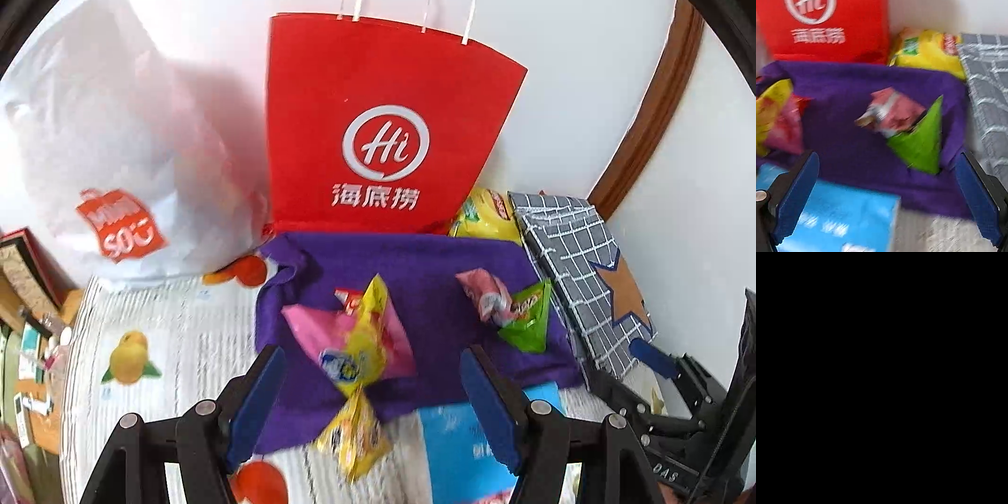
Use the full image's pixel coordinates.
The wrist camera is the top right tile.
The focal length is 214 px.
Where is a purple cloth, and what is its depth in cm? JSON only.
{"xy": [848, 90], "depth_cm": 35.3}
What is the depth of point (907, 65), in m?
0.357
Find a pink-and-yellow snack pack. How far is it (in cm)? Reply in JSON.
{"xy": [772, 118], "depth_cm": 25.0}
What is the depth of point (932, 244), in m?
0.190
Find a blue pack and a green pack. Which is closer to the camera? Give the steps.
Blue pack: at (841, 225), depth ≈ 15.9 cm
Green pack: at (919, 142), depth ≈ 23.6 cm
Comparison: 15.9 < 23.6
Answer: blue pack
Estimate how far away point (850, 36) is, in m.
0.325
